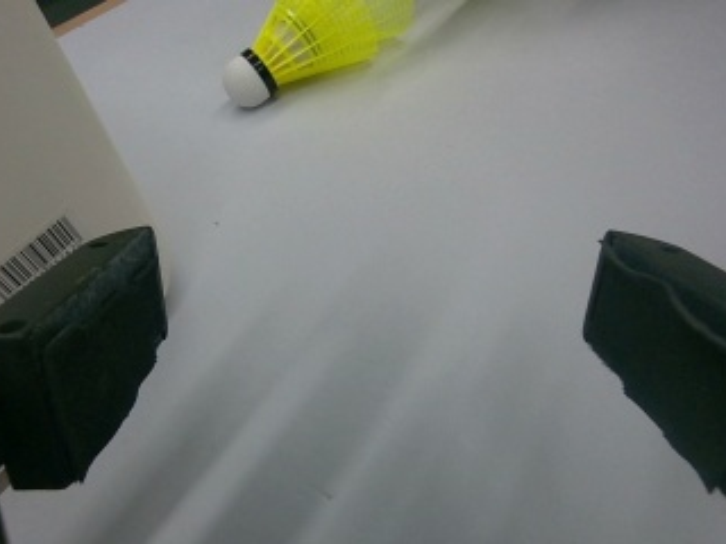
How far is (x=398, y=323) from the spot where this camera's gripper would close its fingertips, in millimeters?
56

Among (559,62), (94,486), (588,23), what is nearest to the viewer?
(94,486)

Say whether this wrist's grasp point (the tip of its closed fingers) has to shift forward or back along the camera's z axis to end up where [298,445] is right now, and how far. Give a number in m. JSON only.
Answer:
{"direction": "forward", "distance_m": 0.029}

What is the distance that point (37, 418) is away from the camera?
6.5 centimetres

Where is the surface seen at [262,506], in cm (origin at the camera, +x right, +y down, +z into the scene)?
(-2.7, 6.3, 13.1)

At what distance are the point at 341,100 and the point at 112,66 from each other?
190 millimetres

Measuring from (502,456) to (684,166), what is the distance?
141 mm

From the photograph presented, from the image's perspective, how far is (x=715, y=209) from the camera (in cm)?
17.9

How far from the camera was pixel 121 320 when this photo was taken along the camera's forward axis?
8.2 cm

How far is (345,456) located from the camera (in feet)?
0.451

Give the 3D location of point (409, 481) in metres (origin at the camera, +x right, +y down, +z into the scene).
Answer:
(0.012, 0.056, 0.131)

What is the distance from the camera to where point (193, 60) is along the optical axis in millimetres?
327

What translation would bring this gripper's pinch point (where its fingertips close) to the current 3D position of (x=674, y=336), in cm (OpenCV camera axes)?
(4.1, 0.8, -3.7)

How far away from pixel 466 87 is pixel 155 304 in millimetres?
212

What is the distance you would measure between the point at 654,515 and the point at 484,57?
23.5 cm

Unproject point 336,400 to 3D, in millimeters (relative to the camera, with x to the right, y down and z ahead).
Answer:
(-8, 39, 149)

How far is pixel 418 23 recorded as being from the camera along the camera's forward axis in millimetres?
314

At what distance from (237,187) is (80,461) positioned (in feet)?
0.561

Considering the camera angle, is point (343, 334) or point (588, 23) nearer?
point (343, 334)

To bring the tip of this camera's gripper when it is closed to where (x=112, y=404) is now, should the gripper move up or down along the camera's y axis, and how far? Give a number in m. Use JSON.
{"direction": "down", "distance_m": 0.020}

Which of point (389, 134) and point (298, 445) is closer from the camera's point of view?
point (298, 445)

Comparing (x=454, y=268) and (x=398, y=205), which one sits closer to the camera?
(x=454, y=268)

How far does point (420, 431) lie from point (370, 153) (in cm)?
13.6

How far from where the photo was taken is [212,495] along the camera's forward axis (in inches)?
5.30

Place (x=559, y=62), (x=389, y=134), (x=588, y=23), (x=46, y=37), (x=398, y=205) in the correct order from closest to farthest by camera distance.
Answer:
1. (x=46, y=37)
2. (x=398, y=205)
3. (x=389, y=134)
4. (x=559, y=62)
5. (x=588, y=23)

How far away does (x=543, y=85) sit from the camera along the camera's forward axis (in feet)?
0.813

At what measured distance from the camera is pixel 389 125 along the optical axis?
0.243 m
